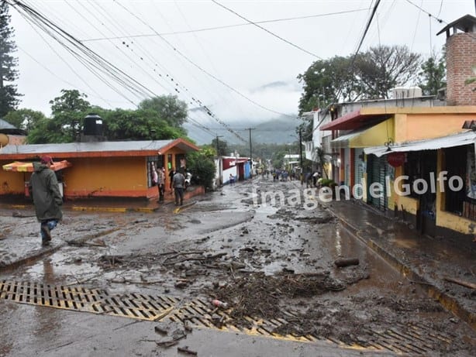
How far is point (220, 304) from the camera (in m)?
4.957
